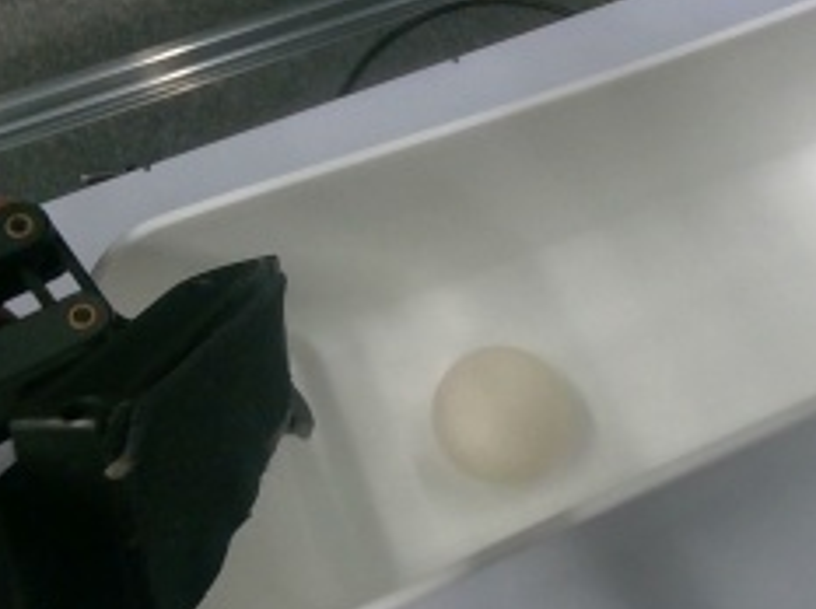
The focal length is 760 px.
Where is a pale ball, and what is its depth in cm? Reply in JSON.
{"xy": [509, 411], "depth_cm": 25.3}
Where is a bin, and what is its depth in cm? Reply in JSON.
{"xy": [761, 190], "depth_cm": 28.3}
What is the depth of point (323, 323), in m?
0.255
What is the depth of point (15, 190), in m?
1.102
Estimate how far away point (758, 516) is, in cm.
24.0
